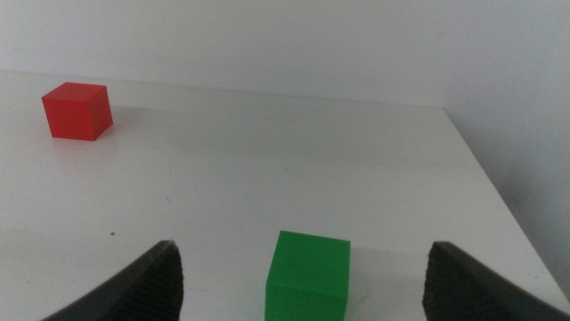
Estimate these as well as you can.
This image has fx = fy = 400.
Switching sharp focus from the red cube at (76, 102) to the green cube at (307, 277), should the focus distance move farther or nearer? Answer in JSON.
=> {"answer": "nearer"}
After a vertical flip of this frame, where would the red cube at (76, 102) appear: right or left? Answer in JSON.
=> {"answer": "left"}
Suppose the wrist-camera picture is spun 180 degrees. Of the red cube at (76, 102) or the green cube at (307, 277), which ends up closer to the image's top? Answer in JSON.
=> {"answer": "the green cube"}
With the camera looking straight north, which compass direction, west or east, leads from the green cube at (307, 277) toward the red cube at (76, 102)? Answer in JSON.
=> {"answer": "west"}
